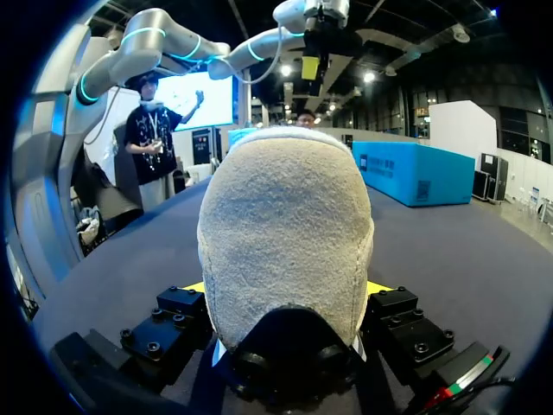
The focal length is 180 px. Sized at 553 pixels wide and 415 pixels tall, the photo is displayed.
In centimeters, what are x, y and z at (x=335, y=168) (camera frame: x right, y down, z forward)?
(1.8, -1.7, 6.5)

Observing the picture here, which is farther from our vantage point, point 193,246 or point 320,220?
point 193,246

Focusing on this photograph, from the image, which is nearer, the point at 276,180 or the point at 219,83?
the point at 276,180

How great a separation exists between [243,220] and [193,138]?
16.463 feet

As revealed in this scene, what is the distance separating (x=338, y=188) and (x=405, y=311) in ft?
0.216

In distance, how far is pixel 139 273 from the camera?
0.157 m

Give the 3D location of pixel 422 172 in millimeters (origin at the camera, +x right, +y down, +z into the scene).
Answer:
(291, -87, 311)

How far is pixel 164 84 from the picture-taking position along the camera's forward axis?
1.228 meters

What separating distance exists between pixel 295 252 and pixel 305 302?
0.018 meters

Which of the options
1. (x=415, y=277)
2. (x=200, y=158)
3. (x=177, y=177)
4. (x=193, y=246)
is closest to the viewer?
(x=415, y=277)

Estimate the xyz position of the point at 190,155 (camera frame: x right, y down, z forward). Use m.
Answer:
(-2.565, -1.502, 4.102)

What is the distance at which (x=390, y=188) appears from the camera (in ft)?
1.350

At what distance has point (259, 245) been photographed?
61 mm

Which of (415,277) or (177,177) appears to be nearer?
(415,277)

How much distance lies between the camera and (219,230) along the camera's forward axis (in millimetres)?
65

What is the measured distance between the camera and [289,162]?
63mm

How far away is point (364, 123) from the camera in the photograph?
5827 mm

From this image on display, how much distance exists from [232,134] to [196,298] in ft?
10.813

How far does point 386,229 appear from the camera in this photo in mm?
254

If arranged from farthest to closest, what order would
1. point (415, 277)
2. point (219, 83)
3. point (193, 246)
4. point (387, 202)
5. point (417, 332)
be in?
point (219, 83) → point (387, 202) → point (193, 246) → point (415, 277) → point (417, 332)

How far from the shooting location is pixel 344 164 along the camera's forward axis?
0.067 meters

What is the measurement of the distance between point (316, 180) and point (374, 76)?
6.815m

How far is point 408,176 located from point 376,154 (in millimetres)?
160
